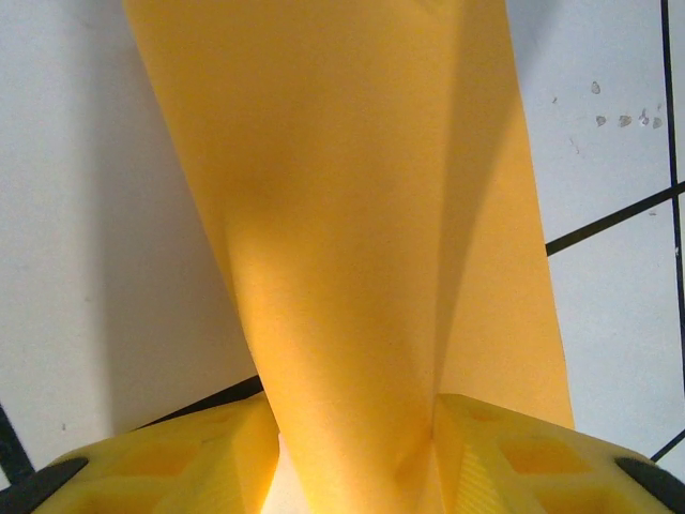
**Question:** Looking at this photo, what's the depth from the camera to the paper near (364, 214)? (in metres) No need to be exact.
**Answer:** That's 0.09 metres.

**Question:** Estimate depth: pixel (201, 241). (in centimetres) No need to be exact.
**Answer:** Its depth is about 8 centimetres.

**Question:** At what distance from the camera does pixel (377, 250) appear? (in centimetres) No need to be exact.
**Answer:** 10 centimetres from the camera.

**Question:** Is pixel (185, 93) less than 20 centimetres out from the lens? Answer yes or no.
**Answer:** yes

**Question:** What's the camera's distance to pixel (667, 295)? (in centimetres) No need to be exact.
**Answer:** 15 centimetres from the camera.

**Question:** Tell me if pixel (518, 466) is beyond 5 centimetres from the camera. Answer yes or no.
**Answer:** yes

